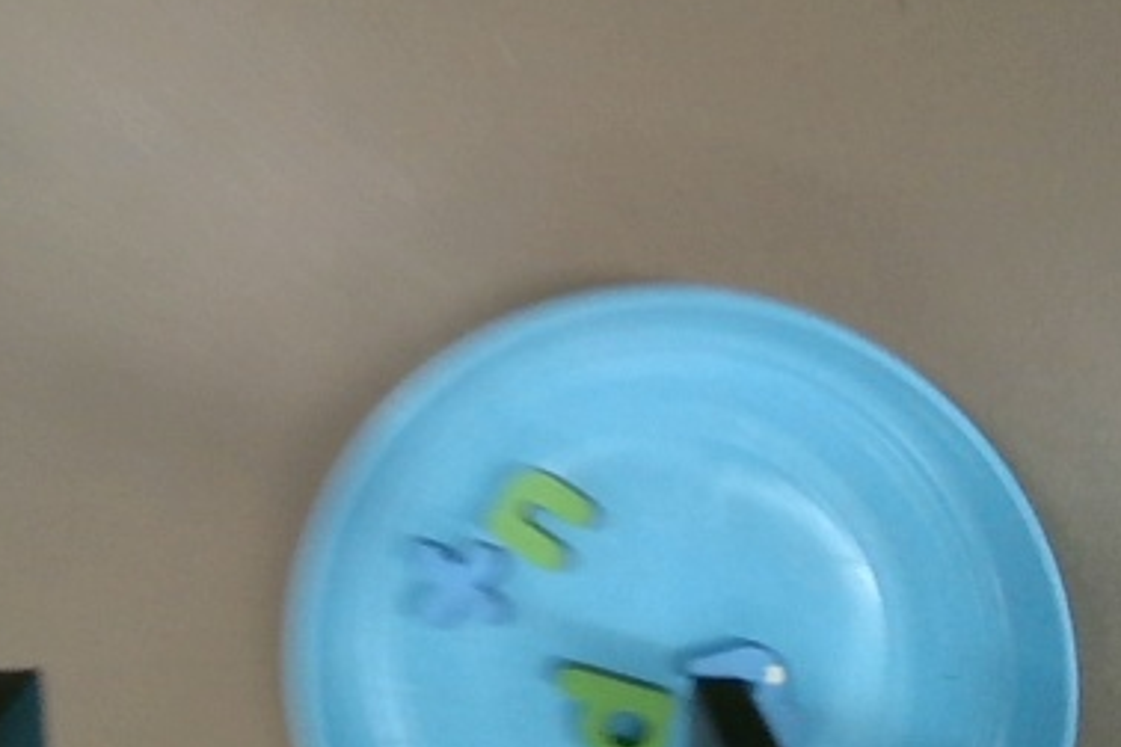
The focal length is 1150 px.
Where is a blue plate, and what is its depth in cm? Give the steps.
Position in the image: (636, 490)
Edge pixels: (295, 735), (1039, 531)
Size in the image = sqrt((1039 - 295)^2 + (735 - 531)^2) = 771 px
Real size: about 19.7 cm
Depth = focal length * real size / size in the image = 1150 * 19.7 / 771 = 29.4 cm
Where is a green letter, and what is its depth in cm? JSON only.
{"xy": [627, 712], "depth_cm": 31.3}
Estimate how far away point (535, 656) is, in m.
0.320
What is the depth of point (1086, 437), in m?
0.306
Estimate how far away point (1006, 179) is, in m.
0.311
